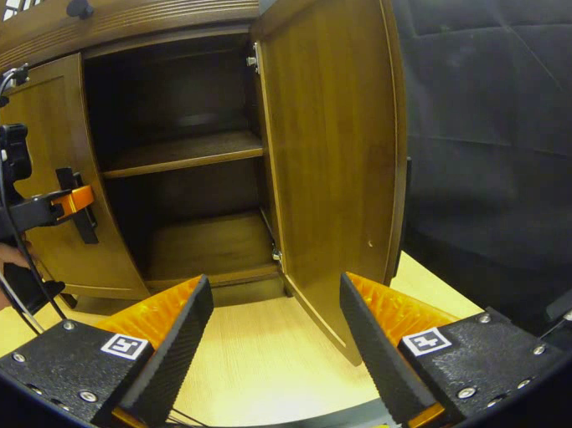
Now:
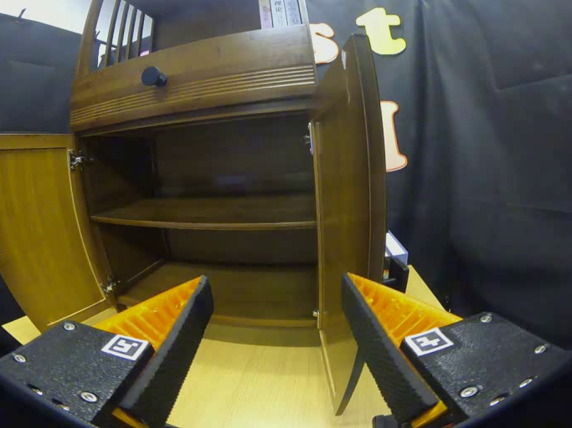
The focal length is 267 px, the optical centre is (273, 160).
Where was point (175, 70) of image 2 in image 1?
[103, 1]
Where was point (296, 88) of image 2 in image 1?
[236, 12]
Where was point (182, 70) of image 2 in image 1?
[112, 0]
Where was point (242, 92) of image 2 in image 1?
[177, 17]
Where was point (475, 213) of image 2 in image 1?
hidden
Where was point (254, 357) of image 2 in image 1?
[222, 319]
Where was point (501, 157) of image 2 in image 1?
[422, 97]
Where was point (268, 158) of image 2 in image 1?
[187, 103]
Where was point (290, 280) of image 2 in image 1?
[229, 231]
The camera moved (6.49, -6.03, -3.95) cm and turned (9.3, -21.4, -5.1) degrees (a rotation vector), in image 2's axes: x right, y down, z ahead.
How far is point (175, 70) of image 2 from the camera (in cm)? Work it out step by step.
Same point in image 1: (103, 1)
Lens distortion: too large to triangulate
Depth by eye ≈ 44.8 cm
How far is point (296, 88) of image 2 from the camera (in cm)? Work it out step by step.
Same point in image 1: (236, 12)
Lens distortion: too large to triangulate
Depth by eye ≈ 41.6 cm
